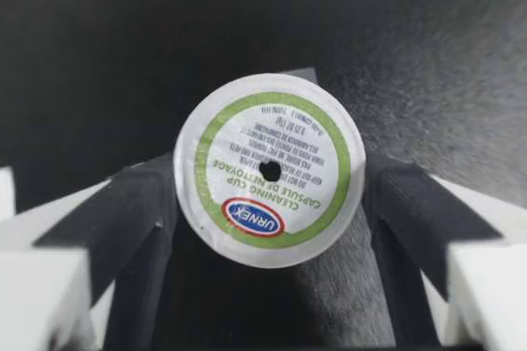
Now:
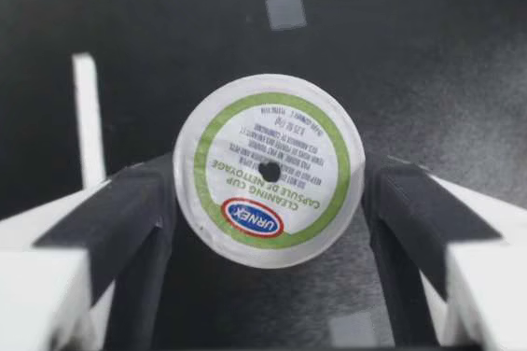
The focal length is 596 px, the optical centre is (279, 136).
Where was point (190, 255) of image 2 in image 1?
out of view
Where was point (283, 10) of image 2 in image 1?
hidden
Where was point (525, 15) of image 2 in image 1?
out of view
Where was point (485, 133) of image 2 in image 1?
out of view
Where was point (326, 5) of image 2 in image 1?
[353, 87]
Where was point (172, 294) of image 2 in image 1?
out of view
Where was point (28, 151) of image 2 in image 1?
out of view
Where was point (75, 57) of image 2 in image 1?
out of view
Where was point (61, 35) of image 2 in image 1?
out of view
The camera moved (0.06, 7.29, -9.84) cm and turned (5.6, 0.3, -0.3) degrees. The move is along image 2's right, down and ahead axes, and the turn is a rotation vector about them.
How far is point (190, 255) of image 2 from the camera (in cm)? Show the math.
Same point in image 1: out of view, so can't triangulate
Depth ≈ 27.4 cm
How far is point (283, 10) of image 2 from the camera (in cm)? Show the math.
Same point in image 1: hidden, so can't triangulate
Depth ≈ 31.3 cm
